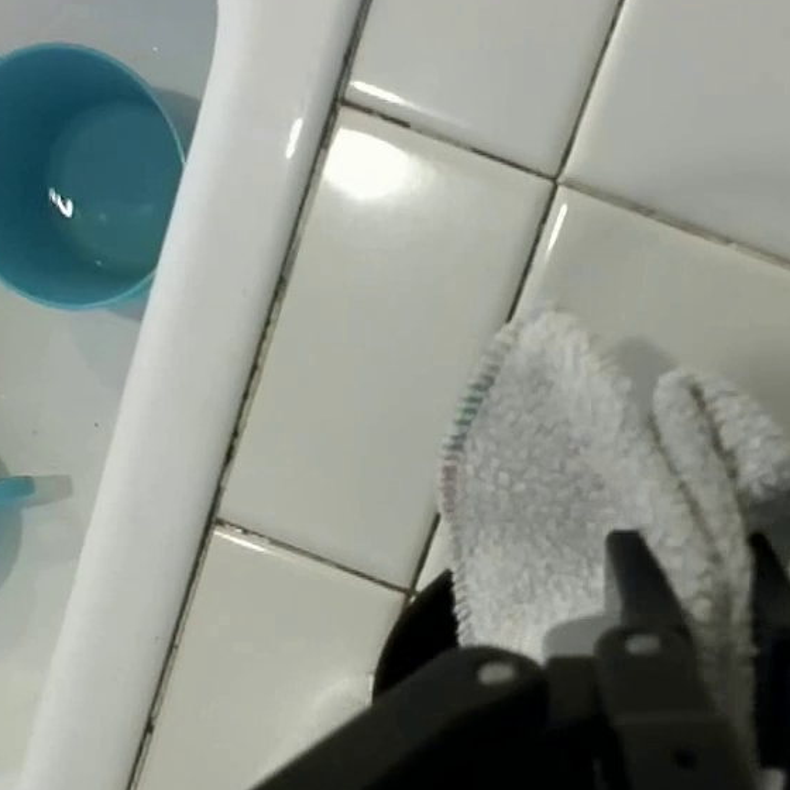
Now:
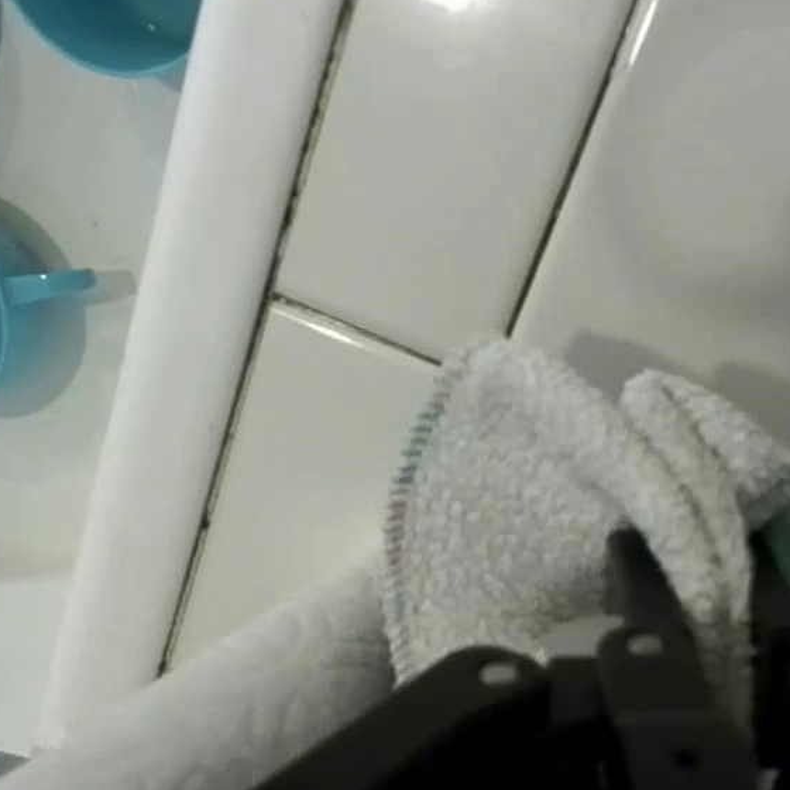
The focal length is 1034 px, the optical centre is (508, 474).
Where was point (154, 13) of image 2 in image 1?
[102, 251]
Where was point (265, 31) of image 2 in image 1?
[213, 303]
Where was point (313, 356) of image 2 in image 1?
[254, 573]
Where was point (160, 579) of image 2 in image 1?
[106, 784]
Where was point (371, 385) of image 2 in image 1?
[306, 598]
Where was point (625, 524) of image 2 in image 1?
moved
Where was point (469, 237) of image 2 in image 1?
[391, 468]
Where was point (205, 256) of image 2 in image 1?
[156, 489]
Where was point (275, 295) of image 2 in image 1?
[219, 520]
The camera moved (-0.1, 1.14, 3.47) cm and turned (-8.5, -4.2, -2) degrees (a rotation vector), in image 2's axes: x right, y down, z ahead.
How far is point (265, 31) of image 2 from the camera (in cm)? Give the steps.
In image 1: (213, 303)
Lens distortion: small
Without the rotation = (213, 303) rotated by (8.5, 4.2, 2) degrees = (293, 136)
Disparity in y = 136 − 31 = 105 px
Pixels from centre = 136 − 474 = -338 px
Depth = (focal length × move down − pixels from centre × move ahead) ÷ disparity = (1034 × 1.14 − (-338) × 3.47) ÷ 105 = (1178.76 − (-1172.86)) ÷ 105 = 2351.62 ÷ 105 = 22.4 cm
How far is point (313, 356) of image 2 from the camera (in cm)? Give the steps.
In image 1: (254, 573)
Lens distortion: small
Without the rotation = (254, 573) rotated by (8.5, 4.2, 2) degrees = (333, 411)
Disparity in y = 411 − 356 = 55 px
Pixels from centre = 411 − 474 = -63 px
Depth = (focal length × move down − pixels from centre × move ahead) ÷ disparity = (1034 × 1.14 − (-63) × 3.47) ÷ 55 = (1178.76 − (-218.61)) ÷ 55 = 1397.37 ÷ 55 = 25.4 cm
